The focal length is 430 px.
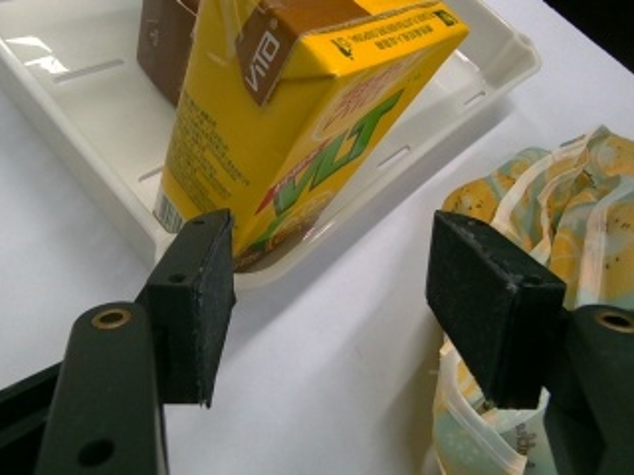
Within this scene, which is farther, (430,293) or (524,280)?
(430,293)

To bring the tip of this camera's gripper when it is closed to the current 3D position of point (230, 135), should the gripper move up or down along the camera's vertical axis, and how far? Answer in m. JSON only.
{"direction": "up", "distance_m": 0.034}

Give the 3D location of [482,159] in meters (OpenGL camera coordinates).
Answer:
(0.109, 0.052, -0.293)

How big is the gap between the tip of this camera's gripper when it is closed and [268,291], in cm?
7.2

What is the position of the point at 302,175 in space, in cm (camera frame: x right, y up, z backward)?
(-0.5, 2.0, -13.4)

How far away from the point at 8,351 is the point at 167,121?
0.117 m

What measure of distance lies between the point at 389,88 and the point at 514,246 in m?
0.058

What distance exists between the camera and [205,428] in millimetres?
144

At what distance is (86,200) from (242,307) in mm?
76

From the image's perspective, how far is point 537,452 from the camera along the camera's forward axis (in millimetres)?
137

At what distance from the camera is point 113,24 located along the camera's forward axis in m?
0.213

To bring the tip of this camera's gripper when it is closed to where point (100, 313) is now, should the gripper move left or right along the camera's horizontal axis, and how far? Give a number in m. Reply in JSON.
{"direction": "left", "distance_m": 0.039}

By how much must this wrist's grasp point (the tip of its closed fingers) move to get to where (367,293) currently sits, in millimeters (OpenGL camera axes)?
(20, -20, -87)

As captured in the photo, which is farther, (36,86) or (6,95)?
(6,95)

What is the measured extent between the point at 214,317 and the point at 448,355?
0.329 feet

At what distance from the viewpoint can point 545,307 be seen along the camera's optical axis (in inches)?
2.93

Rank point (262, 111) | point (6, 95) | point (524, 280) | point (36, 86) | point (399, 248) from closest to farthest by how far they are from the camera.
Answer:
point (524, 280) < point (262, 111) < point (36, 86) < point (6, 95) < point (399, 248)

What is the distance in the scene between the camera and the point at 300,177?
133 millimetres

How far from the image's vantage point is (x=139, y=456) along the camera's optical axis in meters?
0.045

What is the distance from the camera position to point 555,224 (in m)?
0.239

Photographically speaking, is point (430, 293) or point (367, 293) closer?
point (430, 293)

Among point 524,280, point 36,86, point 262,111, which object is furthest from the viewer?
point 36,86

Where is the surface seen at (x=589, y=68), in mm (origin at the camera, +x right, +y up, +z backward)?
(272, 170, -447)

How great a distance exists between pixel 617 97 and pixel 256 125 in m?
0.463

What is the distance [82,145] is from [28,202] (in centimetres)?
4.3

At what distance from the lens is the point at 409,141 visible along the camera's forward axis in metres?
0.265

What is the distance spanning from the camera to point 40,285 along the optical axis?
0.470 feet
